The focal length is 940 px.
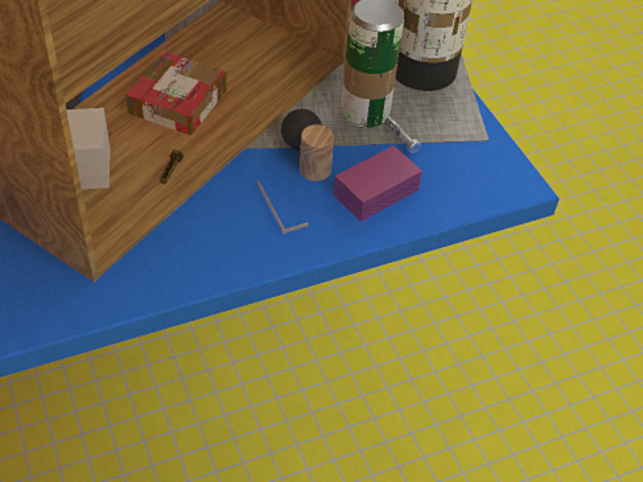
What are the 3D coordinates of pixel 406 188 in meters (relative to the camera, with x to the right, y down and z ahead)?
(0.083, -0.052, 0.926)

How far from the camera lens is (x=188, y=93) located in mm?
969

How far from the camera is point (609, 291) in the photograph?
187.7 centimetres

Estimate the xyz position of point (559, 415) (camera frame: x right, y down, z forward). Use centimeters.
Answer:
(41.8, 30.6, 168.8)

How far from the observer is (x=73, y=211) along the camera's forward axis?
2.561 feet

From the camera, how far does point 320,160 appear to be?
3.028 feet

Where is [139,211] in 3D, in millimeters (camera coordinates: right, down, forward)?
(-175, -28, 895)

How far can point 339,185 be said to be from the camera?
914 mm

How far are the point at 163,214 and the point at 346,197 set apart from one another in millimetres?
178

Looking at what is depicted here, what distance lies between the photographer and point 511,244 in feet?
6.37

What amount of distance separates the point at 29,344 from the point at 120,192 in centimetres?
18.4

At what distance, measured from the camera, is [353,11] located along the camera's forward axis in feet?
2.99

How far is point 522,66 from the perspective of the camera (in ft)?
7.61

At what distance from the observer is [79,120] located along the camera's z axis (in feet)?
2.93
